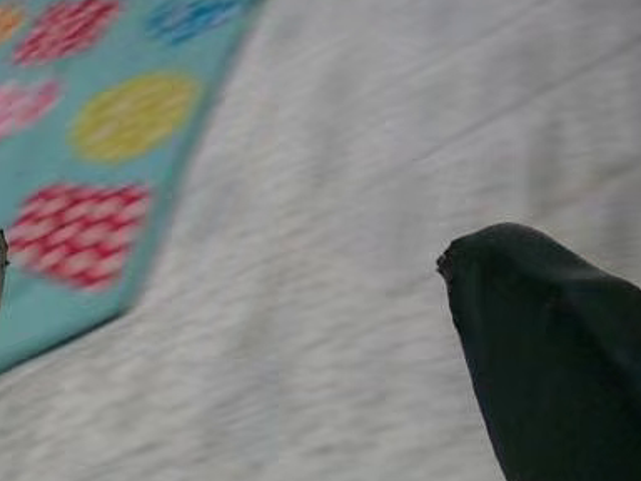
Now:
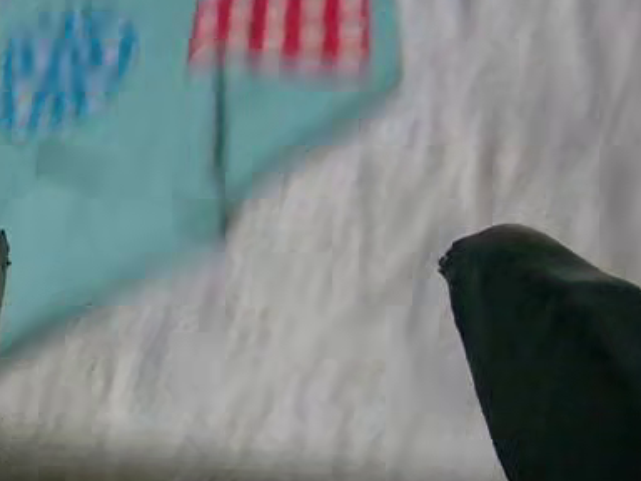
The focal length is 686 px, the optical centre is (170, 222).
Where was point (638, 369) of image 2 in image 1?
on the gripper
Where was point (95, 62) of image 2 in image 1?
out of view
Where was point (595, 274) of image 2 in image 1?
on the gripper
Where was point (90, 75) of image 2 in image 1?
out of view
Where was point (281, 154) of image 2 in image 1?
[8, 357]
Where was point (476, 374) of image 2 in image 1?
on the gripper
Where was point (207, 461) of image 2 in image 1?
out of view
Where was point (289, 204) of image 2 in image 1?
out of view
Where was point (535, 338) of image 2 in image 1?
on the gripper
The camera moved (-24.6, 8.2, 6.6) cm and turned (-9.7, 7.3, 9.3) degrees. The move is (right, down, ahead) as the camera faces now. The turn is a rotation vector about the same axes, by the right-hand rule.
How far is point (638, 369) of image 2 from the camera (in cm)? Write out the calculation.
Same point in image 1: it moves with the camera, so can't triangulate
Depth ≈ 6.4 cm
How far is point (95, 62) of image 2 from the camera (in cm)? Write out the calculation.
Same point in image 1: out of view, so can't triangulate
Depth ≈ 53.4 cm
